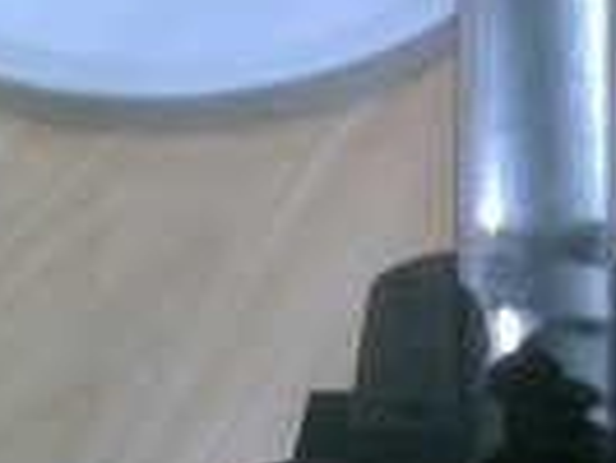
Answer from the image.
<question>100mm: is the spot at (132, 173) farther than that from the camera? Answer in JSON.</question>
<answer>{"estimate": true}</answer>
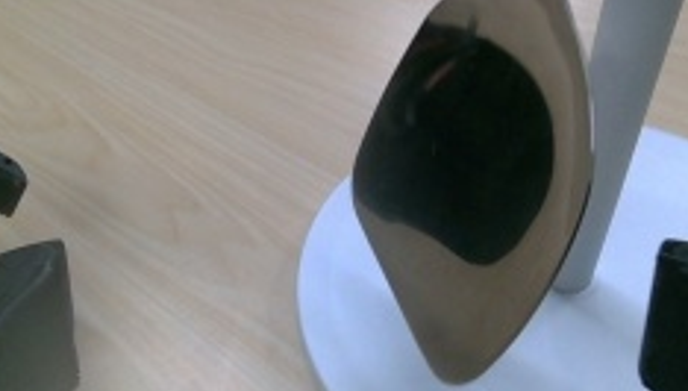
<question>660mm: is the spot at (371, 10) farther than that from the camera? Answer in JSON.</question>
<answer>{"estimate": false}</answer>
